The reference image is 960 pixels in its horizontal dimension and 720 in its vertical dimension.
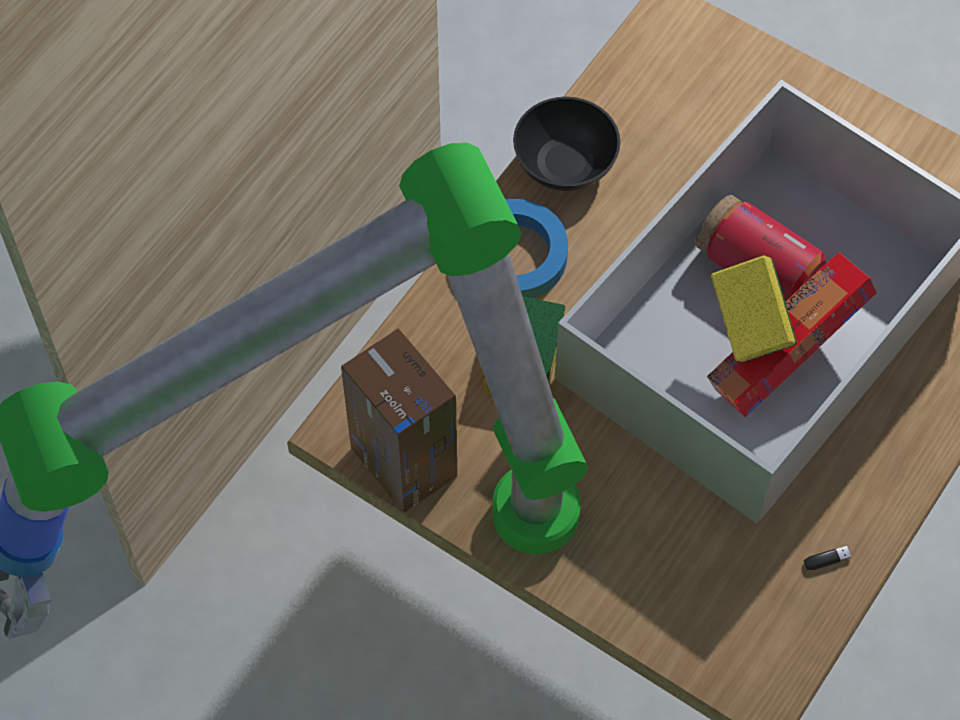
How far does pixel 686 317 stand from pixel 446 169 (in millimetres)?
742

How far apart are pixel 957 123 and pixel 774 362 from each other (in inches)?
53.99

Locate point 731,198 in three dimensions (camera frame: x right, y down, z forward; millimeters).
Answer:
(265, -170, 2191)

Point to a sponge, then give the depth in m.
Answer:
(753, 309), 2.084 m

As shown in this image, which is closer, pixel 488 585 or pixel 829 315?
pixel 829 315

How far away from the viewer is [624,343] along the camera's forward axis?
2.182 meters

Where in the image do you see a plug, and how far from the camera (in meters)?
(827, 558), 2.063 meters

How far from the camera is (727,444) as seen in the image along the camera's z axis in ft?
6.570

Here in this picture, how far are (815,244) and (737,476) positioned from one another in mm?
330

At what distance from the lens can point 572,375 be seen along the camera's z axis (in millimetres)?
2130

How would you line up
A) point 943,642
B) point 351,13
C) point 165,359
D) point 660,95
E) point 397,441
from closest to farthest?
1. point 165,359
2. point 397,441
3. point 660,95
4. point 351,13
5. point 943,642

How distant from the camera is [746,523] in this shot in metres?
2.090

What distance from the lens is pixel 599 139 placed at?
2.287 meters

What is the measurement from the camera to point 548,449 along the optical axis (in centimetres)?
190.1

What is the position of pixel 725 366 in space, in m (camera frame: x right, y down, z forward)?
(0.250, 0.007, 2.116)

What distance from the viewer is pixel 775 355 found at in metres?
2.100

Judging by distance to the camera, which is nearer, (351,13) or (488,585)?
(351,13)

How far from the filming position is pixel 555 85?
3362 millimetres

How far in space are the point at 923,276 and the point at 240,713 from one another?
46.54 inches
